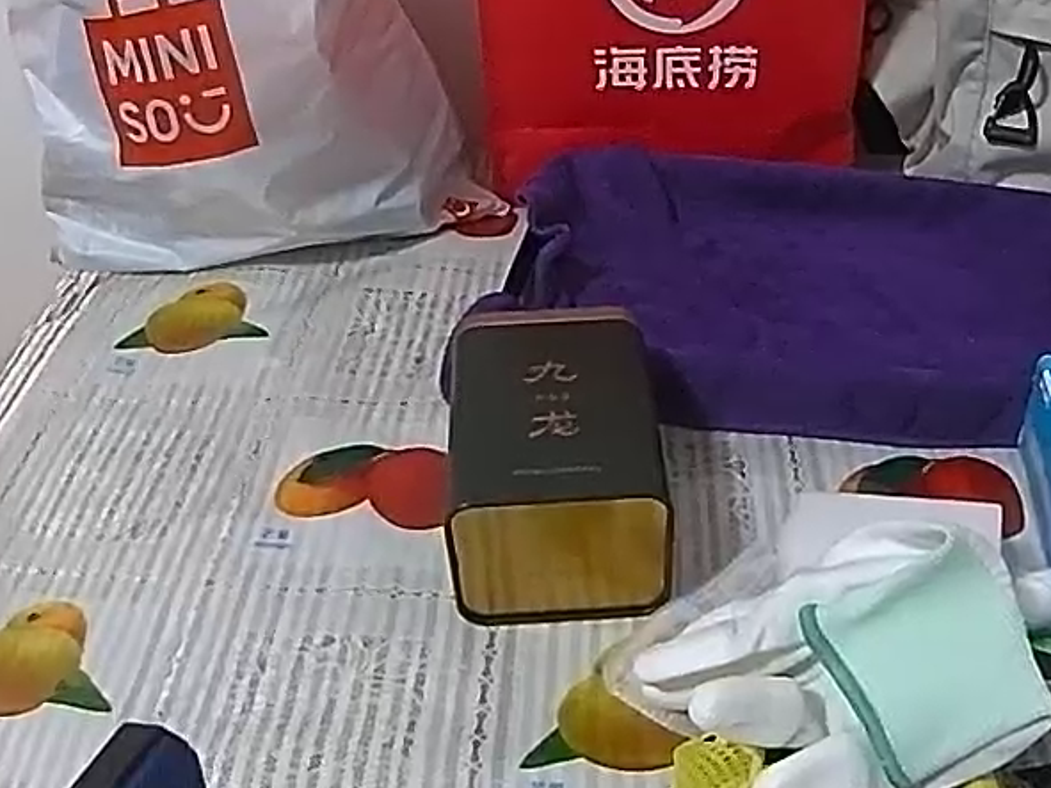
Operator: If the camera turned away from the purple towel near (x=827, y=292) by mistake, from which edge of the view would the purple towel near (x=827, y=292) leave, left or right?
Robot: right
Operator: In an upside-down mirrored copy of this picture, flipped only top to bottom, which half holds the mint-green sock near (x=925, y=675): left or right?
Robot: right
